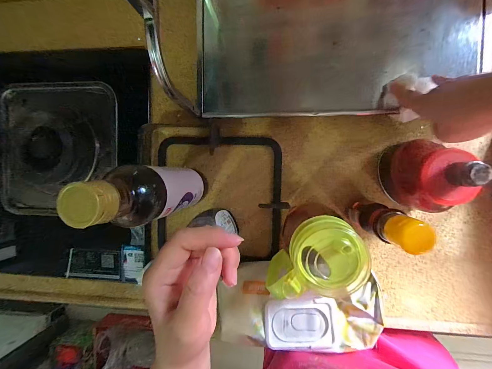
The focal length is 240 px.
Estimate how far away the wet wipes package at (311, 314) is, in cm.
34.9
